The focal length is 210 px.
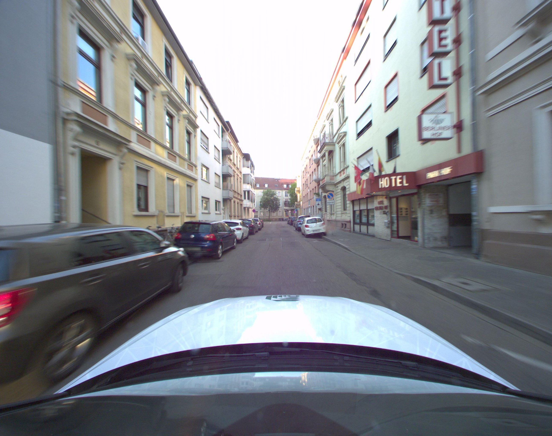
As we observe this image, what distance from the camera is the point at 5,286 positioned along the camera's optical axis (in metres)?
1.74

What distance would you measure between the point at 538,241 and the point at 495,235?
931mm

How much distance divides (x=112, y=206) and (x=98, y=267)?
661cm

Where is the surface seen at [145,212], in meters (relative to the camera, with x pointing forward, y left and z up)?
(9.71, 6.33, 0.19)

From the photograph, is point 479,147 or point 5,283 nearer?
point 5,283

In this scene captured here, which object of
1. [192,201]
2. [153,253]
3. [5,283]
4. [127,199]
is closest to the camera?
[5,283]

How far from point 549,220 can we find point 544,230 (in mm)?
250

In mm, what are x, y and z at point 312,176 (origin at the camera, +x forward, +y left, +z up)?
(34104, -5464, 6536)

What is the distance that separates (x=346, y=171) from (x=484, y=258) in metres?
12.6

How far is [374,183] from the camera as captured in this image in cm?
931

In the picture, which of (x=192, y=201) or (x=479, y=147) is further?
(x=192, y=201)

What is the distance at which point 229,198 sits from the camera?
76.1ft

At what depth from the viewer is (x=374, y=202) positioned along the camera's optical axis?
12461 mm

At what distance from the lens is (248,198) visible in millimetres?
39095

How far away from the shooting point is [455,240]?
8.44m

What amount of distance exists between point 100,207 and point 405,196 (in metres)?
13.7

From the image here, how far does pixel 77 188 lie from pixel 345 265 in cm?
850

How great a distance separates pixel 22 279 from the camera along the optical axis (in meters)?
1.81

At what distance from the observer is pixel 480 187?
6019 mm

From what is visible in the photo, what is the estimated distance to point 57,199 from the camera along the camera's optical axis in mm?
5585

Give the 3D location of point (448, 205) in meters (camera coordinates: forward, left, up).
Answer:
(8.42, -6.88, 0.46)

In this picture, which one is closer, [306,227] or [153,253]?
[153,253]

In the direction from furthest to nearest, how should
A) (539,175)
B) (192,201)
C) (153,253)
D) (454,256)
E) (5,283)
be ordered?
(192,201)
(454,256)
(539,175)
(153,253)
(5,283)
